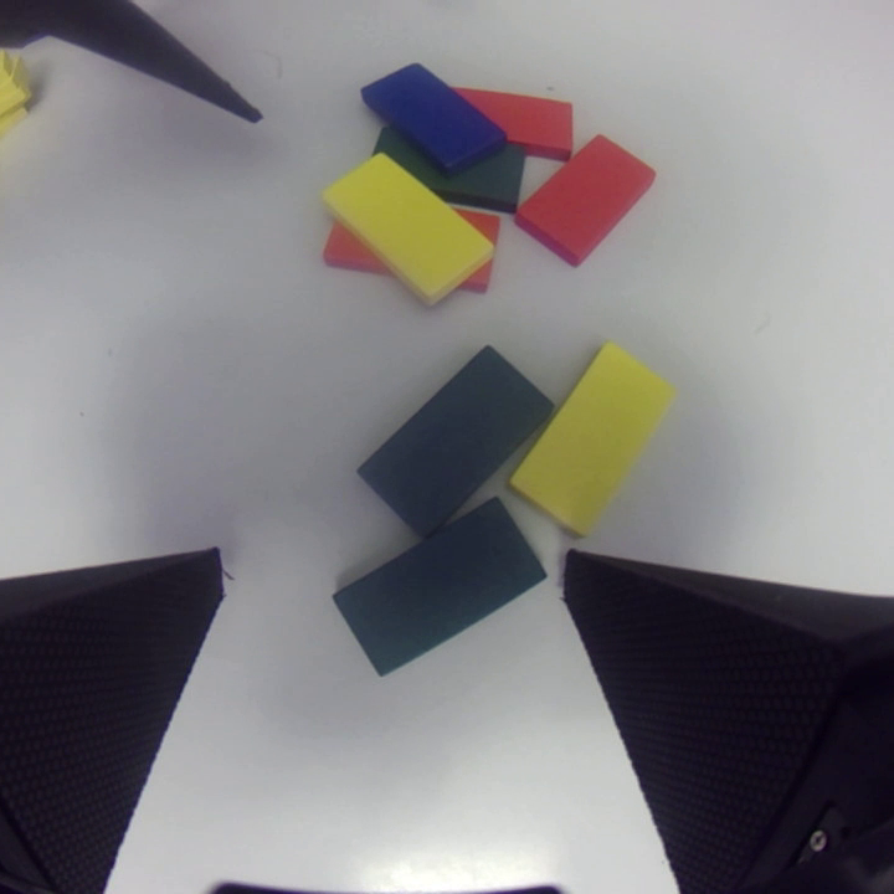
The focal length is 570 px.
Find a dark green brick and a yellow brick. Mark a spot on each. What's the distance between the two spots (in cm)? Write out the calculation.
Dark green brick: pixel (441, 584), depth: about 11.7 cm
Yellow brick: pixel (595, 436), depth: about 12.2 cm
Difference in the image plane: about 4.7 cm
Depth difference = 12.2 - 11.7 = 0.5 cm
Total distance = sqrt(difference in the image plane^2 + depth difference^2) = sqrt(4.7^2 + 0.5^2) = 4.7 cm
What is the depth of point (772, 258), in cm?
13.6
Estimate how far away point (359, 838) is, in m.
0.107
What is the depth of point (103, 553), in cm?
12.9
